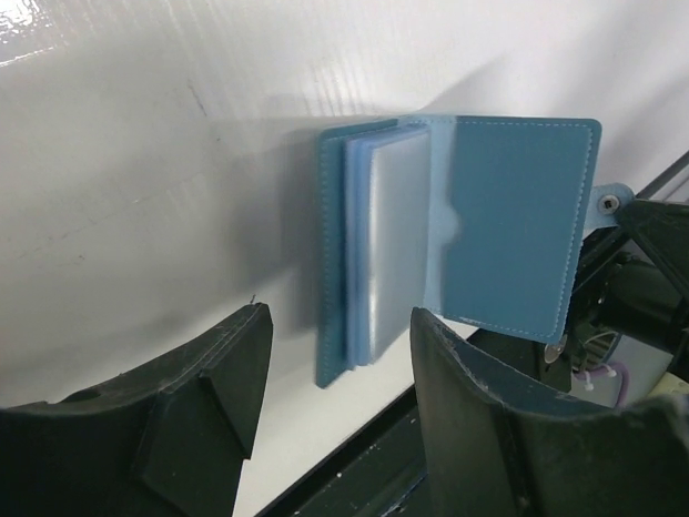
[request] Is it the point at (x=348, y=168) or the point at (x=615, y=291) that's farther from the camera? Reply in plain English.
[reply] The point at (x=615, y=291) is more distant.
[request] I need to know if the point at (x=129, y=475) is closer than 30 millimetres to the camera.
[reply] Nope.
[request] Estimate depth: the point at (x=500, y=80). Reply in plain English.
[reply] Roughly 230 millimetres.
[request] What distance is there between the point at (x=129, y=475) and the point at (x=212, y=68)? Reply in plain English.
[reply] Approximately 133 millimetres.
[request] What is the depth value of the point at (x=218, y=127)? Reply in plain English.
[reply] Around 157 millimetres.
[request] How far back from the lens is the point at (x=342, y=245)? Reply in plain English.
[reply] 174 millimetres.
